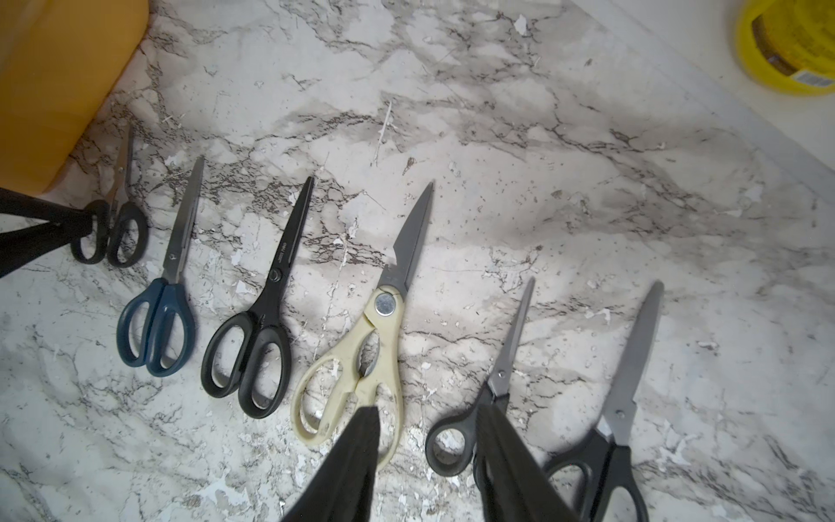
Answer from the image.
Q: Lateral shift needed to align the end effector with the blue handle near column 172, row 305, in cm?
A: Left 20.0 centimetres
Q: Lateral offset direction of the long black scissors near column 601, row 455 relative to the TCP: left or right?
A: Right
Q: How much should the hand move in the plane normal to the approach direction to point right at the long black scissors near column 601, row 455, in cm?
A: Right 11.3 centimetres and down 9.6 centimetres
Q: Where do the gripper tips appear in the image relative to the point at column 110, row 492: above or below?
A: Above
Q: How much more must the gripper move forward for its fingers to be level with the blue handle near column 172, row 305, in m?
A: Roughly 0.130 metres
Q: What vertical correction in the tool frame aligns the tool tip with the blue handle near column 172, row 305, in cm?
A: Down 4.8 centimetres
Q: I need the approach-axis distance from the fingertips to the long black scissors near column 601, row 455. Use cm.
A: Roughly 5.1 centimetres
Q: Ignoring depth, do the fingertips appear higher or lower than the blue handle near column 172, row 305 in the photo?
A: Lower
